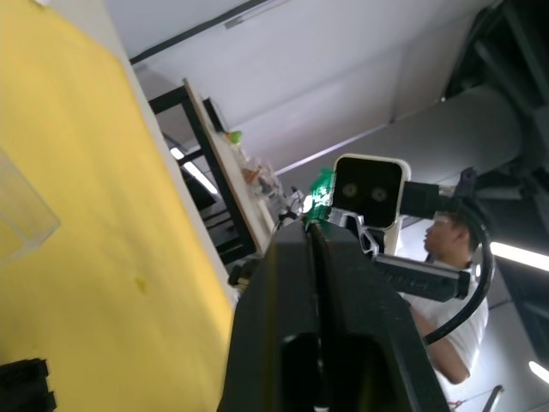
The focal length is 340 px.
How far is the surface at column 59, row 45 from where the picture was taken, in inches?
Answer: 16.5 inches.
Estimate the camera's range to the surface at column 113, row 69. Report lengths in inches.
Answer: 23.3 inches.
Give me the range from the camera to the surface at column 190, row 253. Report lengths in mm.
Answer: 528 millimeters.
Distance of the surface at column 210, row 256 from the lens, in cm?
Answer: 63.6 centimeters.
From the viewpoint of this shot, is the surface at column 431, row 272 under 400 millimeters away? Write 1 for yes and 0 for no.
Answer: 1
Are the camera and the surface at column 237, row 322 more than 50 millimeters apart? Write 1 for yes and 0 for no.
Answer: 1
